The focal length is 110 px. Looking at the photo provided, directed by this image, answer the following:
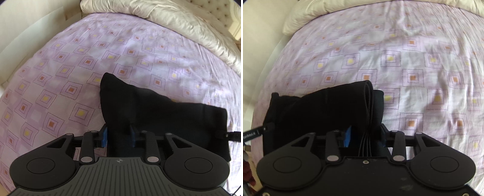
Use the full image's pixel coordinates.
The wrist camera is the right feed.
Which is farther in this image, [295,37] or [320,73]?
[295,37]

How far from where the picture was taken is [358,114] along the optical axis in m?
0.14

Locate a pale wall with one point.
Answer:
(261, 30)

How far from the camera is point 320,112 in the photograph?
0.16 meters

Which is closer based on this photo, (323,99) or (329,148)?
(329,148)

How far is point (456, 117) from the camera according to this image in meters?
0.14

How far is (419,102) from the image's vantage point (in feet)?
0.56

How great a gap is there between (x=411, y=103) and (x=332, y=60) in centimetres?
20.6

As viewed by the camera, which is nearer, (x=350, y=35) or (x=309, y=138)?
(x=309, y=138)

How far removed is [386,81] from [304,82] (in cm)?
20.7

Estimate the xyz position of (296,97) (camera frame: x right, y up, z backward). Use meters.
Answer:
(-0.158, 0.005, -0.220)

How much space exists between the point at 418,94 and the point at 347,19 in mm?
357

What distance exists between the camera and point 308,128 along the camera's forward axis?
158 millimetres

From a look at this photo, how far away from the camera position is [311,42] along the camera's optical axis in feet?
1.10

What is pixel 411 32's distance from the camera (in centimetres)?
22.7

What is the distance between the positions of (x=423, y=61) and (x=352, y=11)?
367 mm

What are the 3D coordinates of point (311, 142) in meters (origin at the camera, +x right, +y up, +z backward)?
(-0.041, -0.031, -0.071)

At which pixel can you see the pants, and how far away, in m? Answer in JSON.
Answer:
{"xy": [333, 111], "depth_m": 0.151}

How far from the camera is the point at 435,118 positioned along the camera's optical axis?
6.09 inches
